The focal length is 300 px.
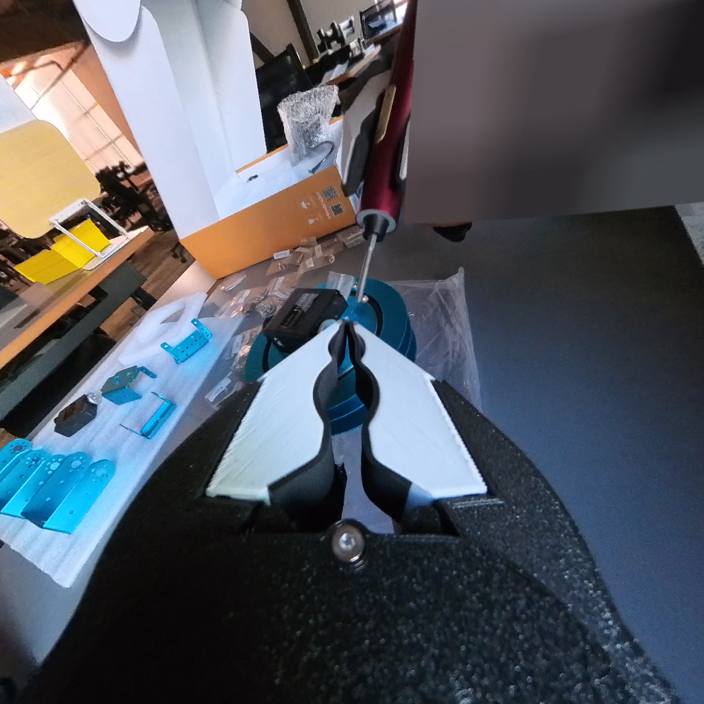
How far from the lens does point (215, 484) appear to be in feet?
0.213

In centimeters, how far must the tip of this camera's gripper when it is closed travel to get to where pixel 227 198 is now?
62.2

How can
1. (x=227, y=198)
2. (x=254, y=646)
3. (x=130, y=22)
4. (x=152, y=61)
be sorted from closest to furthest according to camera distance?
(x=254, y=646) → (x=130, y=22) → (x=152, y=61) → (x=227, y=198)

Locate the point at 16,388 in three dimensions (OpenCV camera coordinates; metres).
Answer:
(-1.011, 0.111, 0.891)

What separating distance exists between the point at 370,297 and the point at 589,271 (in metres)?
0.185

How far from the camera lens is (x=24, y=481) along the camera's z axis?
346mm

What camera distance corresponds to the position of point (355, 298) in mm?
213

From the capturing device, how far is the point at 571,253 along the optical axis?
0.259 m

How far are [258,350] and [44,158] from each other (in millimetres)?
1292

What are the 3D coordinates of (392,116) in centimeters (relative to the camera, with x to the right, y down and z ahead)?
(1.9, -10.9, 13.7)

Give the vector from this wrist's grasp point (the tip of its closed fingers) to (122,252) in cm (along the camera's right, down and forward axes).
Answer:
(-81.6, -33.8, 89.7)

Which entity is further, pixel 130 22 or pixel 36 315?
pixel 36 315

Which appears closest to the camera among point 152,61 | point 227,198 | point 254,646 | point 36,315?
point 254,646

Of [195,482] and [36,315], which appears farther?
[36,315]

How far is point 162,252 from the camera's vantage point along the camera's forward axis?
4.072m

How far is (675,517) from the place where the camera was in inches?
5.39

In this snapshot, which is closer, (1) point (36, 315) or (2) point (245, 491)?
(2) point (245, 491)

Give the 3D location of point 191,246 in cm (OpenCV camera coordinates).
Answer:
(-26.7, -17.5, 49.0)

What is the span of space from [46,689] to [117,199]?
17.918 ft

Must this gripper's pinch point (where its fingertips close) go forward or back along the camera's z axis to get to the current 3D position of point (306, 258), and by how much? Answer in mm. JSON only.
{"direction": "forward", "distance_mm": 296}

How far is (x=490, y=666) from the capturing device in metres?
0.039

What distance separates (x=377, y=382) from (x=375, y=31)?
16.844 feet

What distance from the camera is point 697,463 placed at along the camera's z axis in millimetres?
145

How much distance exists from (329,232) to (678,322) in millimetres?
409

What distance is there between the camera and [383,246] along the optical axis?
387 millimetres

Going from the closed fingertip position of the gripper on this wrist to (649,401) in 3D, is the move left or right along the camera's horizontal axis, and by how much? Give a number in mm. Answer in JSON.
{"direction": "right", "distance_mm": 170}

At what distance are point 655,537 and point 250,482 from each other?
0.605ft
